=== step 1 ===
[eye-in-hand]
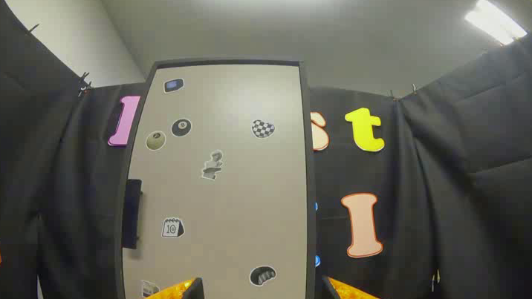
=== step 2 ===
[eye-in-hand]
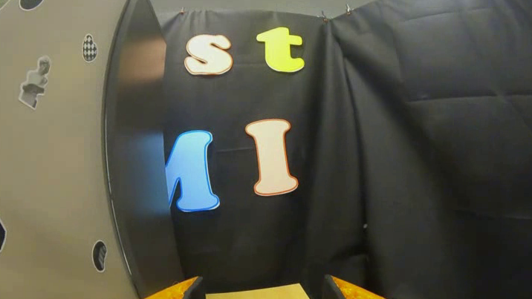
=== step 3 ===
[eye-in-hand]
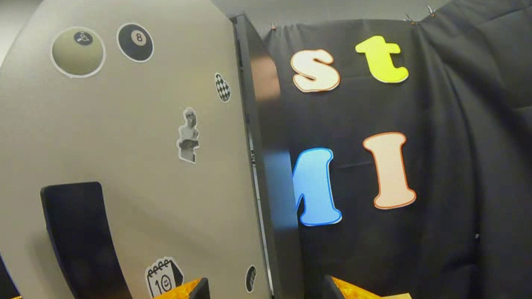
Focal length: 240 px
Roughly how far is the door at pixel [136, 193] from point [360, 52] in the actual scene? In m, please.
1.047 meters
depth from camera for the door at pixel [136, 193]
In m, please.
0.158 meters
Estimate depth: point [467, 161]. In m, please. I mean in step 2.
0.508 meters
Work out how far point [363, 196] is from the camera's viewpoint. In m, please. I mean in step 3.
0.788 meters
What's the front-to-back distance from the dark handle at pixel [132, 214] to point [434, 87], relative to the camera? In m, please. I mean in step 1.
0.527 meters
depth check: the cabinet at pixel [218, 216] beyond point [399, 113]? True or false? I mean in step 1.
False
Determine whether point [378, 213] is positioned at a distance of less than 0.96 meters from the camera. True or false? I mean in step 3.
True
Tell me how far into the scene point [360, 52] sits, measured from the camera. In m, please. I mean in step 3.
0.905 meters
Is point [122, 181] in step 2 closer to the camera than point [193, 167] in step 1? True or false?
True
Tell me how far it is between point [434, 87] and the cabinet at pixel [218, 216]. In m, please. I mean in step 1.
1.124 meters
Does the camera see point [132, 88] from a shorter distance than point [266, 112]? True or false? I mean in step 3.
True
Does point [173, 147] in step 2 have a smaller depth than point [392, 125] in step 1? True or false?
True
